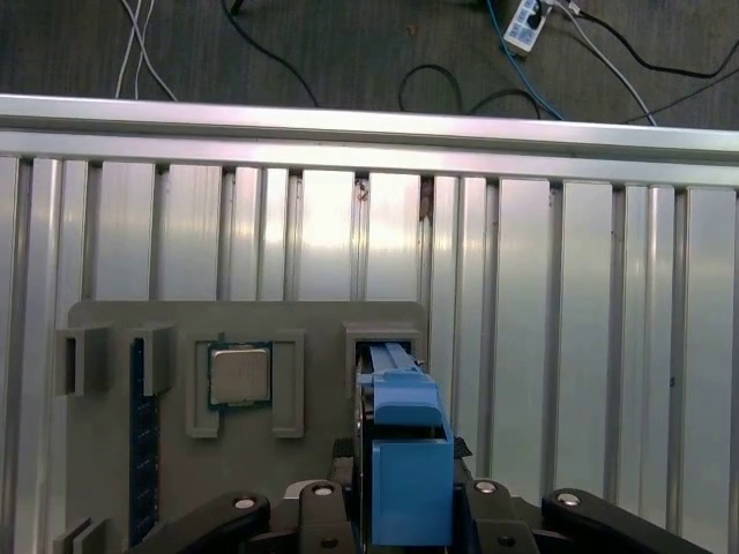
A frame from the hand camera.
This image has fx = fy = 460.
What's the z-distance of the square silver processor chip from the camera? Use cm. 25 cm
Do you know how wide the square silver processor chip is? Use cm. 3 cm
